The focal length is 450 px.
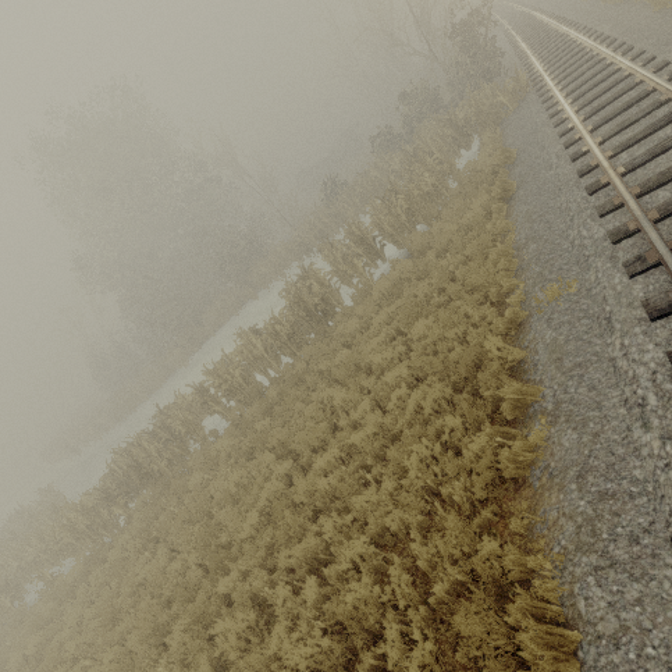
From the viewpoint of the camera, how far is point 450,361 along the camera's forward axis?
838 cm

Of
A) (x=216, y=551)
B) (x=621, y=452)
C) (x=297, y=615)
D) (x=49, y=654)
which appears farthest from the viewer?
(x=49, y=654)

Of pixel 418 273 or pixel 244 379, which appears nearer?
pixel 418 273

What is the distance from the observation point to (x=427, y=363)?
29.9ft

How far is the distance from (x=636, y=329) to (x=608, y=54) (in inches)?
472

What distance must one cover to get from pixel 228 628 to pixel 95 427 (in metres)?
33.2

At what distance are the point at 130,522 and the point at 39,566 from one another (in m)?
8.00

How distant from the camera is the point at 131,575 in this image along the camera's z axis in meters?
11.2

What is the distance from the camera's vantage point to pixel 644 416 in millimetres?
4785

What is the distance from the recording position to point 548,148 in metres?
12.0

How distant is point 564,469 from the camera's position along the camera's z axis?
5.10 meters

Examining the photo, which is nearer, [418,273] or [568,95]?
[418,273]

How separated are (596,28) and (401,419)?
18.2 metres

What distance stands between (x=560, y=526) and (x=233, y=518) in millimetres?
7412

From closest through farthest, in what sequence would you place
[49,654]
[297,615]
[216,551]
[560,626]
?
[560,626]
[297,615]
[216,551]
[49,654]

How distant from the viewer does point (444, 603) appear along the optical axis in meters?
5.41

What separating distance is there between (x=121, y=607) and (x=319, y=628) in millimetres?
7251

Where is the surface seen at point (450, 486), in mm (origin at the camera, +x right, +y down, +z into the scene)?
(1569, 2088, 6198)

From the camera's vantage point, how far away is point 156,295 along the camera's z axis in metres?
33.7

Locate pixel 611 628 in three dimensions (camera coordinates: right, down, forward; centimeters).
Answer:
(226, 241, 371)

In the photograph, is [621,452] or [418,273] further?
[418,273]

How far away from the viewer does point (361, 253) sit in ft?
55.1
